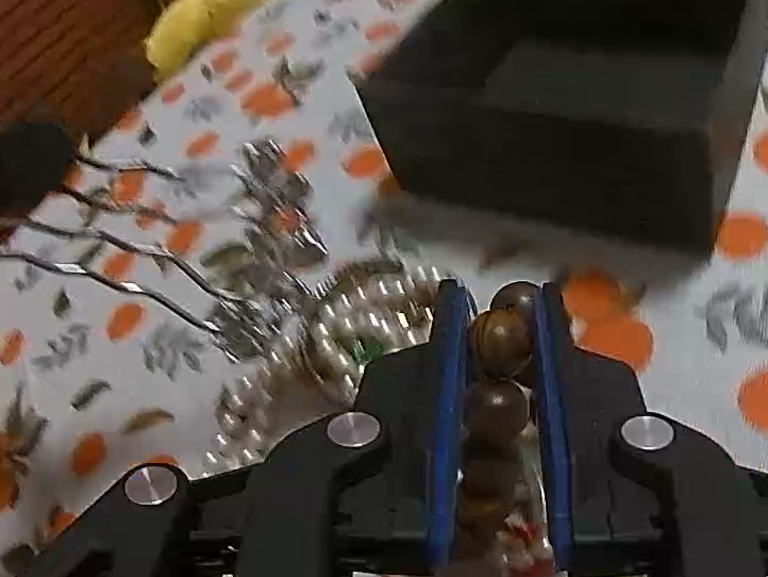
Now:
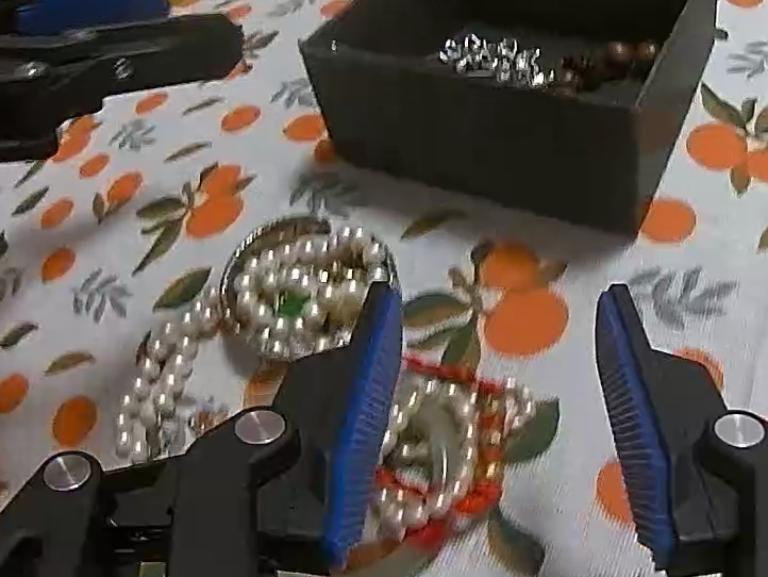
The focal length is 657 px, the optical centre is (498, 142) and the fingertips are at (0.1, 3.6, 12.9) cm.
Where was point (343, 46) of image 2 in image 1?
[397, 80]
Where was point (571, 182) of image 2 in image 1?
[643, 202]
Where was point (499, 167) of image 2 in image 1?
[570, 194]
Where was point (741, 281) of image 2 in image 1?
out of view
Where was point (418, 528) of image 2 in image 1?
[524, 570]
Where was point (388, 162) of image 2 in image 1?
[454, 192]
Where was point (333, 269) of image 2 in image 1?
[411, 311]
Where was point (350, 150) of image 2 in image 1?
[414, 182]
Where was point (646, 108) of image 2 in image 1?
[715, 125]
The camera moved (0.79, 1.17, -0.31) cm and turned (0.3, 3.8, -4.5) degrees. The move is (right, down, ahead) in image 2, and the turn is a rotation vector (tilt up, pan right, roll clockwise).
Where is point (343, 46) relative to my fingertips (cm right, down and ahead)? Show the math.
In image 1: (397, 80)
Lens distortion: too large to triangulate
Depth: about 25.2 cm
Right of the camera: about -6.1 cm
Down from the camera: about -3.8 cm
Offset = (right, down, depth) - fingertips = (-6.1, -3.8, 25.2) - (0.1, 3.6, 12.9) = (-6.2, -7.4, 12.3) cm
Is that point where the fingertips would close? no
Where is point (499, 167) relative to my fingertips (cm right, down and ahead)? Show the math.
In image 1: (570, 194)
Lens distortion: small
Corrected for the turn = (570, 194) rotated by (-0.3, -3.8, 4.5) degrees = (522, 201)
Shift in y = 201 - 167 = 34 px
Pixels from centre = 201 - 142 = 59 px
Depth = (focal length * move down - pixels from centre * move ahead) / shift = (657 * 1.17 - 59 * (-0.31)) / 34 = (768.69 - (-18.29)) / 34 = 786.98 / 34 = 23.1 cm
Right of the camera = (x - centre x) * depth / focal length = (499 - 498) * 23.1 / 657 = 0.0 cm
Down from the camera = (y - centre y) * depth / focal length = (167 - 142) * 23.1 / 657 = 0.9 cm
Offset = (right, down, depth) - fingertips = (0.0, 0.9, 23.1) - (0.1, 3.6, 12.9) = (-0.1, -2.7, 10.2) cm
Is that point where the fingertips would close? no
